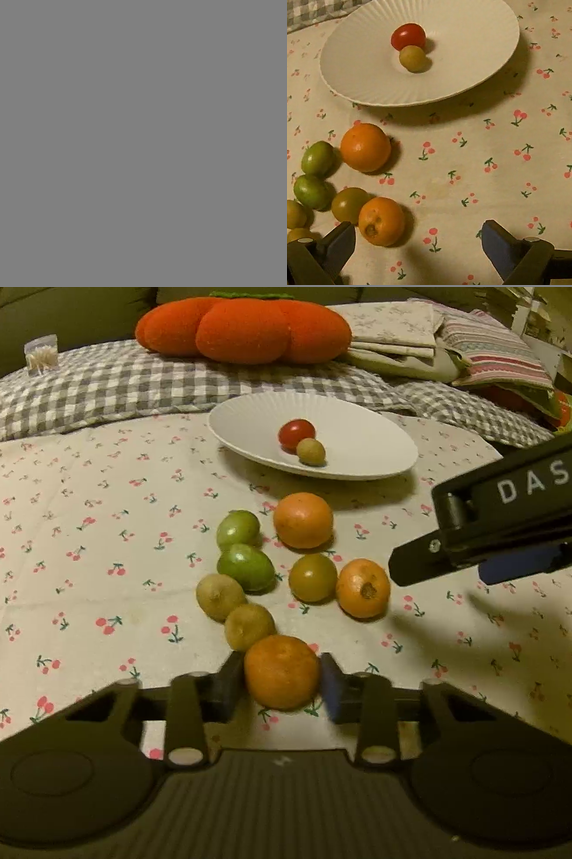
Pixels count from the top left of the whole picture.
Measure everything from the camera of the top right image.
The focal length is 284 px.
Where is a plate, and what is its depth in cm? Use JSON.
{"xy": [457, 7], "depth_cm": 29.9}
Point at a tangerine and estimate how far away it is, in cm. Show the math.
Pixel: (381, 221)
Edges: (359, 216), (406, 228)
Apparent size = sqrt((406 - 359)^2 + (228 - 216)^2) = 49 px
Actual size: about 3.4 cm
Distance from the camera = focal length * actual size / apparent size = 284 * 3.4 / 49 = 19.7 cm
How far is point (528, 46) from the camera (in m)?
0.278
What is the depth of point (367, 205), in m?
0.197
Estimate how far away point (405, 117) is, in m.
0.261
